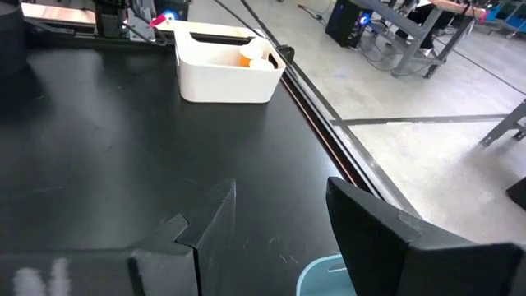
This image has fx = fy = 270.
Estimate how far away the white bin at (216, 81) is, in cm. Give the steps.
Actual span ≈ 18.3 cm
Edges: (177, 62), (279, 79)
Span in the image = √((279 − 177)² + (79 − 62)²) = 103 px
Distance = focal length × actual span / span in the image = 270 × 18.3 / 103 = 48.0 cm
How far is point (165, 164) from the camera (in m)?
0.374
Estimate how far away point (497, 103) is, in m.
3.237
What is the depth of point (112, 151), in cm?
36.8
